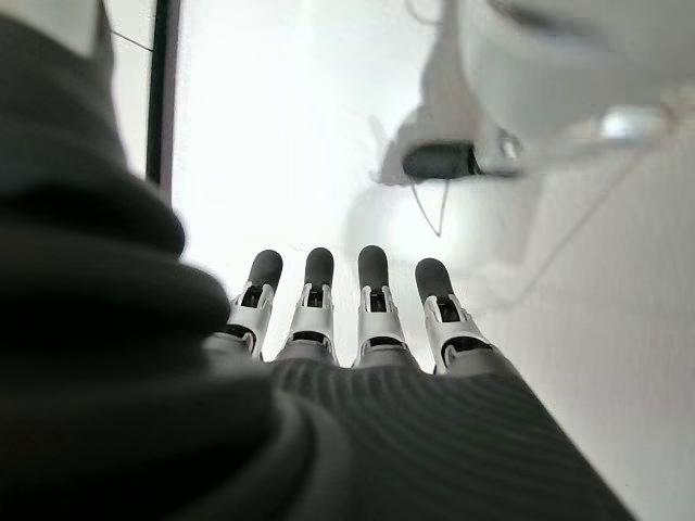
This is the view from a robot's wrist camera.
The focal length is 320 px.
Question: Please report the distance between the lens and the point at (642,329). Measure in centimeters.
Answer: 43.9 cm

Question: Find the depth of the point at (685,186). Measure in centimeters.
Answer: 40.3 cm

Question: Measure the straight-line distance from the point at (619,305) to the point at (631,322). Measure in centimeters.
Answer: 3.1 cm

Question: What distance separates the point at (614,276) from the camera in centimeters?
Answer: 43.5 cm

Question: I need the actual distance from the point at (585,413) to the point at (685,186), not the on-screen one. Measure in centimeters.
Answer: 33.7 cm

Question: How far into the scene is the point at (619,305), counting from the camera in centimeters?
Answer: 43.9 cm

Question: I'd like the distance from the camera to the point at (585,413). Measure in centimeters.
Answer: 46.4 cm

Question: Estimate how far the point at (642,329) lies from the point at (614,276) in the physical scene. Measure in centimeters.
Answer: 8.9 cm

